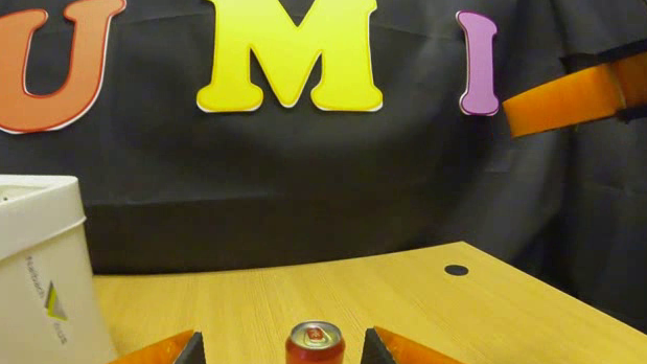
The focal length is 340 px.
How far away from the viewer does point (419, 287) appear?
630 millimetres

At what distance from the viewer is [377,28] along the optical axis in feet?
1.97

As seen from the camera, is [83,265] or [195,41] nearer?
[83,265]

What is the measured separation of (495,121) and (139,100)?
782 mm

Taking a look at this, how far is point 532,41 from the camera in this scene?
72.3 centimetres

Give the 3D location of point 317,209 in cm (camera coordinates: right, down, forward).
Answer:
(-1.2, 6.0, 64.0)

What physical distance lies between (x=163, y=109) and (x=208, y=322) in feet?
1.35

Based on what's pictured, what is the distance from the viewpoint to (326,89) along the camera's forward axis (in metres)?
0.59

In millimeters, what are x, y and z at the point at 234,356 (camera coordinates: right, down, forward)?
(-117, 270, 388)

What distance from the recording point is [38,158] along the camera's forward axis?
439 millimetres

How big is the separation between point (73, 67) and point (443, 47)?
74.2 centimetres

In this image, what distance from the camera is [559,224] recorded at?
2.641 feet

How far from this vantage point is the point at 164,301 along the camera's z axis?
1.644 feet

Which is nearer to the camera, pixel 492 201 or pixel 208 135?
pixel 208 135

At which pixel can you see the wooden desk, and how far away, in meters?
(544, 317), 0.522 meters

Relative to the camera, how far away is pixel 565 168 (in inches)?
31.17

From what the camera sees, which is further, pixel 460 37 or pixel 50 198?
pixel 460 37

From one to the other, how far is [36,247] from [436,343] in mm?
529
